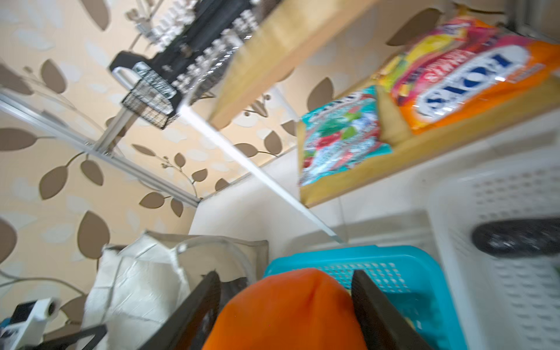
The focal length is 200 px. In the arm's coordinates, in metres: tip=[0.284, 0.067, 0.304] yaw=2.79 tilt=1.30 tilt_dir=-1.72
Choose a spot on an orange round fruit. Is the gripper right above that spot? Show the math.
Orange round fruit: pixel (284, 324)
Where the gripper would land: (284, 281)
Offset right in the picture ≈ 0.011 m
Offset up in the picture ≈ -0.018 m
Picture right, in the arm's axes = (cos(yaw), sin(yaw)) = (cos(2.79), sin(2.79)) = (-0.939, 0.344)
Picture up, in the arm's axes = (-sin(yaw), cos(yaw)) = (-0.344, -0.939)
Move = offset right × picture right + offset up × picture up = 0.011 × (-0.939, 0.344) + (-0.018) × (-0.344, -0.939) = (-0.004, 0.021) m
Target = tip + move = (0.284, 0.067) + (-0.004, 0.021) = (0.280, 0.088) m
Distance to move = √((-0.004)² + 0.021²) = 0.021 m
Lined up (within 0.02 m)? 0.021 ≥ 0.02, so no
